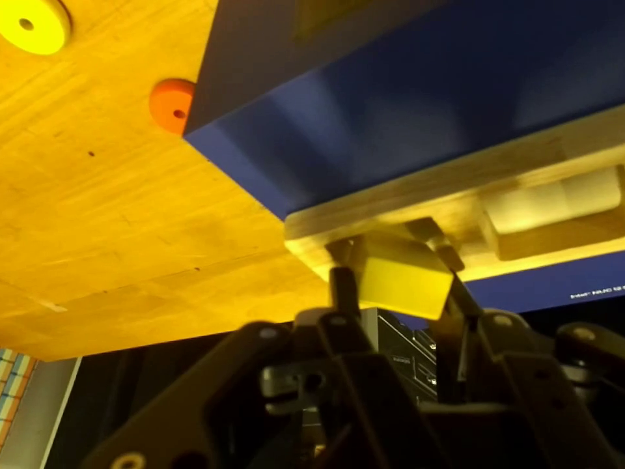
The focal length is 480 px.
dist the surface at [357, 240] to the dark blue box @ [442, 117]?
approximately 2.1 inches
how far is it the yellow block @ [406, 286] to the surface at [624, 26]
approximately 3.5 inches
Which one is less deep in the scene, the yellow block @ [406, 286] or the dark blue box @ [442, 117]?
the dark blue box
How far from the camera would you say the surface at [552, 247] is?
approximately 6.3 inches
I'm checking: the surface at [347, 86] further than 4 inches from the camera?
yes
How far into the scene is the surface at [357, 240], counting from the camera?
approximately 6.6 inches
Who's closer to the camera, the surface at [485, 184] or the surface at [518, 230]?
the surface at [485, 184]
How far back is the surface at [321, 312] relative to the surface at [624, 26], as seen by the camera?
approximately 1.5 inches
